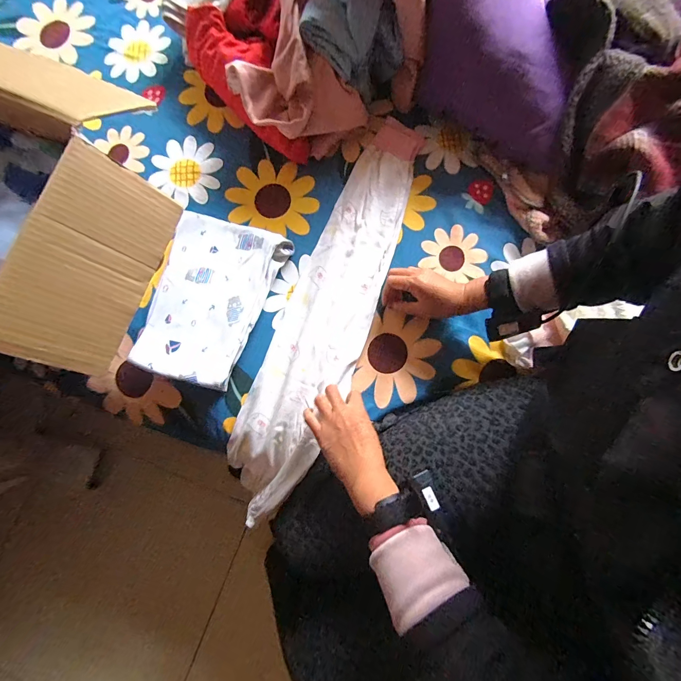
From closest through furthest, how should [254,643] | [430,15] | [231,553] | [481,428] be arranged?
[481,428] < [430,15] < [254,643] < [231,553]

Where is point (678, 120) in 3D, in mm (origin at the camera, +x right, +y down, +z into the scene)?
(450, -293, 465)

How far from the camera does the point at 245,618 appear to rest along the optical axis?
1228mm

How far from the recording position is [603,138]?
0.48 meters

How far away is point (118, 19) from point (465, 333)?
0.89 m

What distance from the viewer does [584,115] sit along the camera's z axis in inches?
19.18

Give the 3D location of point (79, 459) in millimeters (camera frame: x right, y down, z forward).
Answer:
(-710, 323, 949)

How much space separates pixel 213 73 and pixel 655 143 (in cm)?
67.2

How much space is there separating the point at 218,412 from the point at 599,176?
0.67m

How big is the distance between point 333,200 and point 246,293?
23.1 cm

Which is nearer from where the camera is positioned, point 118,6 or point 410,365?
point 410,365

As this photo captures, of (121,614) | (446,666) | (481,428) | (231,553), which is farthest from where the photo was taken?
(231,553)

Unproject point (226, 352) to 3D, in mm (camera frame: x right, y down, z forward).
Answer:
(-170, 17, 521)

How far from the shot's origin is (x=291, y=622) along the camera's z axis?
481 mm

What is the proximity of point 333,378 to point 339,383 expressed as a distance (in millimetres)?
17

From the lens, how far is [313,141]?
1.947 ft

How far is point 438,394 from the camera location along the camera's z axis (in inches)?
21.64

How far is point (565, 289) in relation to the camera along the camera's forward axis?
43.2 cm

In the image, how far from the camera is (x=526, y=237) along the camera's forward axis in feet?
1.85

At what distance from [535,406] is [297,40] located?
0.57 meters

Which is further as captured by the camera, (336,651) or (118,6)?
(118,6)

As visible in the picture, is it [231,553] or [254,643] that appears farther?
[231,553]

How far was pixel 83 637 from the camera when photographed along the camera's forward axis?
3.018 feet
